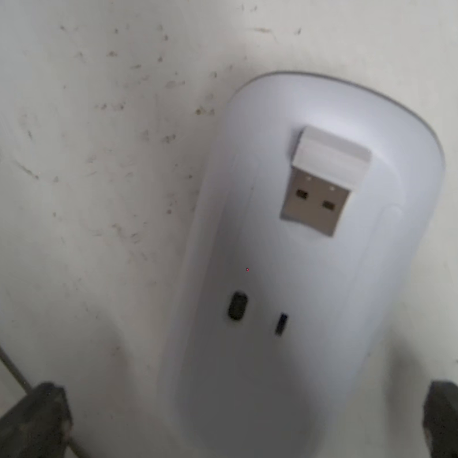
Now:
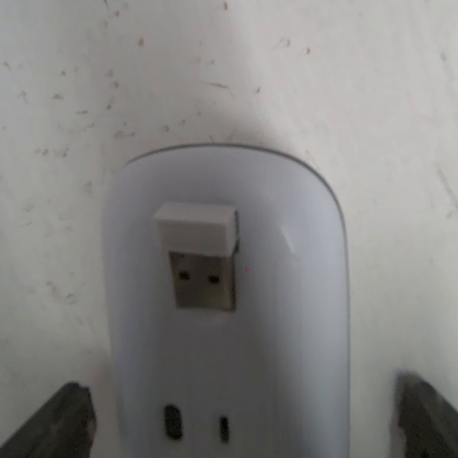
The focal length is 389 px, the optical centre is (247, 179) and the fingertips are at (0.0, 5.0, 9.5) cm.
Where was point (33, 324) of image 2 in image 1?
[101, 263]
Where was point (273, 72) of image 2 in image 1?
[312, 13]
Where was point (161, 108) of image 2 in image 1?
[209, 56]
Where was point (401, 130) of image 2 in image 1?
[434, 57]
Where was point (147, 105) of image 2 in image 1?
[196, 55]
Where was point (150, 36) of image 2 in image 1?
out of view
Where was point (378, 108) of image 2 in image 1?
[412, 38]
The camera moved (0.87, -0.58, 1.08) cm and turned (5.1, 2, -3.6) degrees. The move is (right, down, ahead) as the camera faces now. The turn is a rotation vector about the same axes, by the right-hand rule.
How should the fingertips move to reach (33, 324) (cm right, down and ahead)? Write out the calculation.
In image 1: (101, 263)
Lens distortion: small
With the camera's turn undone = (101, 263) rotated by (-5.1, -2, 3.6) degrees = (75, 291)
Parallax in x = 75 - 33 = 42 px
Pixels from centre = 75 - 247 = -172 px
Depth = (focal length * move right - pixels from centre * move ahead) / parallax = (389 * 0.87 - (-172) * 1.08) / 42 = (338.43 - (-185.76)) / 42 = 524.19 / 42 = 12.5 cm
Right of the camera ~ -6.9 cm
Down from the camera ~ 4.4 cm
From the fingertips = (right, down, depth) - fingertips = (-6.9, 4.4, 12.5) - (0.0, 5.0, 9.5) = (-6.9, -0.6, 3.0) cm
Between the fingers? no
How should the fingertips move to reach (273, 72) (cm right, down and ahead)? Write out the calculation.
In image 1: (312, 13)
Lens distortion: small
With the camera's turn undone = (312, 13) rotated by (-5.1, -2, 3.6) degrees = (305, 57)
Parallax in x = 305 - 273 = 32 px
Pixels from centre = 305 - 247 = 58 px
Depth = (focal length * move right - pixels from centre * move ahead) / parallax = (389 * 0.87 - 58 * 1.08) / 32 = (338.43 - 62.64) / 32 = 275.79 / 32 = 8.6 cm
Right of the camera ~ 0.6 cm
Down from the camera ~ -2.2 cm
From the fingertips = (right, down, depth) - fingertips = (0.6, -2.2, 8.6) - (0.0, 5.0, 9.5) = (0.6, -7.2, -0.9) cm
Between the fingers? no
